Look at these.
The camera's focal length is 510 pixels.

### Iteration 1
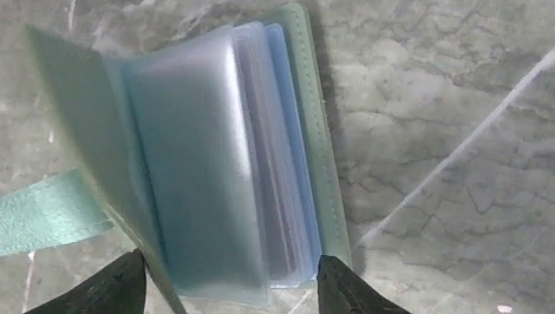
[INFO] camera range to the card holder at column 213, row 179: 17.3 centimeters

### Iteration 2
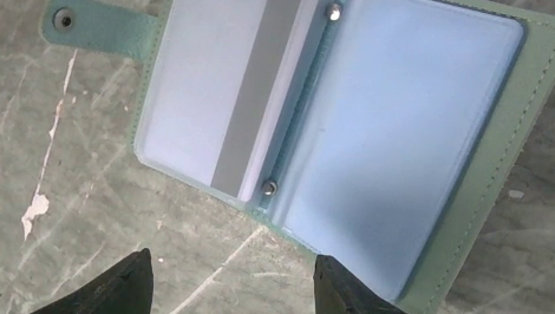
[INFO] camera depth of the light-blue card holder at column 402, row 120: 17.0 centimeters
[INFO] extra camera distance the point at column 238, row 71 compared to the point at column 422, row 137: 3.6 centimeters

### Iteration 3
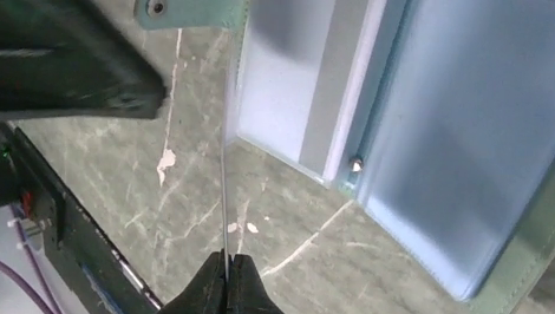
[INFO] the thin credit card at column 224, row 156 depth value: 28.0 centimeters

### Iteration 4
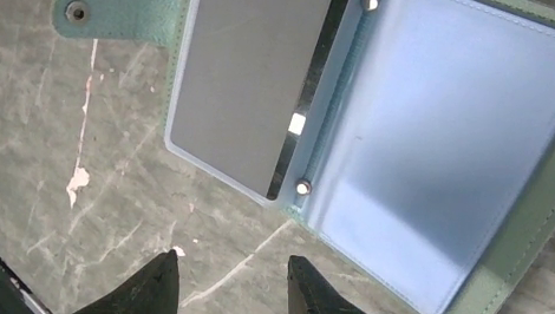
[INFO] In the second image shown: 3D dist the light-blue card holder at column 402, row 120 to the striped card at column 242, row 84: 6.5 centimeters
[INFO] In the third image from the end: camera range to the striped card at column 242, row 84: 20.2 centimeters

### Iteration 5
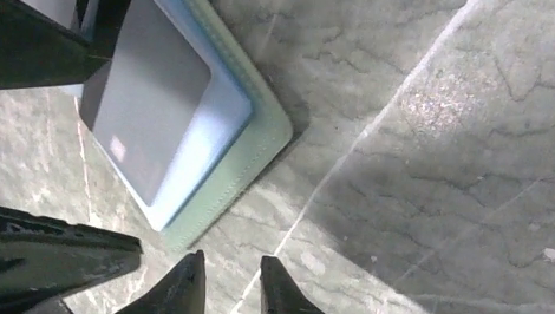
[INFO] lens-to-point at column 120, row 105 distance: 20.1 centimeters
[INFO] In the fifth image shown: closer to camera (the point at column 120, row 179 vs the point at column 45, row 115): The point at column 120, row 179

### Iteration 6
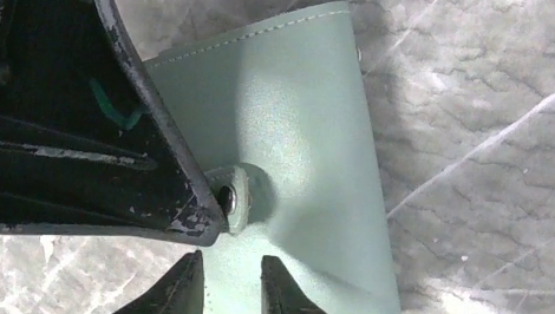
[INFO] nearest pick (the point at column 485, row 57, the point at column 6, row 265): The point at column 485, row 57
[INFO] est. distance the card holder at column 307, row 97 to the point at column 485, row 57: 5.1 centimeters
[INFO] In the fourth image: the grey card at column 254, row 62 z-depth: 18.7 centimeters
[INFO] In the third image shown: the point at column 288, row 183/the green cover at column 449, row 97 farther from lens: The point at column 288, row 183
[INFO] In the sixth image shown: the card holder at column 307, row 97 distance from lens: 15.6 centimeters
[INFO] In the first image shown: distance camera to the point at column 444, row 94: 17.5 centimeters
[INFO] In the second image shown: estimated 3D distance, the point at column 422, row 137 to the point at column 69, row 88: 18.7 centimeters
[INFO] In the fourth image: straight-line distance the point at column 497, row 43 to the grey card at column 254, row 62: 8.2 centimeters
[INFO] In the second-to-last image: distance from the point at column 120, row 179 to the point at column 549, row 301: 19.0 centimeters
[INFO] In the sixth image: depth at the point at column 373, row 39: 16.3 centimeters
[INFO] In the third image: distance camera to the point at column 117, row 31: 17.9 centimeters
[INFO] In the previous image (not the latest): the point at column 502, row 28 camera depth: 10.3 centimeters
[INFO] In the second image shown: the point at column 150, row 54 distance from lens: 23.5 centimeters
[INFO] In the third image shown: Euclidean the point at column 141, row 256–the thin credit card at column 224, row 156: 15.7 centimeters
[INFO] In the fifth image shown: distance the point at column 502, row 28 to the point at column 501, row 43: 0.3 centimeters
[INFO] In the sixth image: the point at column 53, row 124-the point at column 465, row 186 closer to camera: The point at column 53, row 124
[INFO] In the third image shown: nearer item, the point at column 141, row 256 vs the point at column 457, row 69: The point at column 457, row 69
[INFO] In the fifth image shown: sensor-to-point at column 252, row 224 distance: 18.0 centimeters
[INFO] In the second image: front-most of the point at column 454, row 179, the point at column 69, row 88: The point at column 454, row 179
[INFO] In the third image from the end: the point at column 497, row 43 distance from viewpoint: 13.6 centimeters
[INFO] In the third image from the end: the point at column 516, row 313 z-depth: 17.1 centimeters
